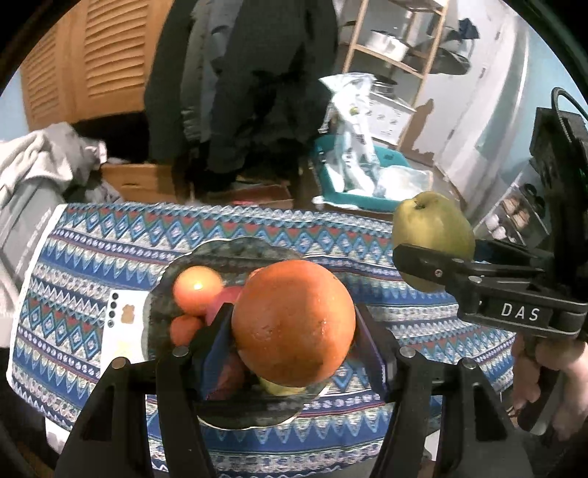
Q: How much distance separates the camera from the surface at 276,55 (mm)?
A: Its depth is about 340 millimeters.
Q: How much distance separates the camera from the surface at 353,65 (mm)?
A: Its depth is about 711 millimeters.
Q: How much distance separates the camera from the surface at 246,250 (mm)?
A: Its depth is about 305 millimeters.
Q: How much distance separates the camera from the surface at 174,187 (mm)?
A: Its depth is about 701 millimeters.
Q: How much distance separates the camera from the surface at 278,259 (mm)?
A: Its depth is about 307 millimeters.
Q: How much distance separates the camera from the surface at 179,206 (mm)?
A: Its depth is about 350 millimeters.
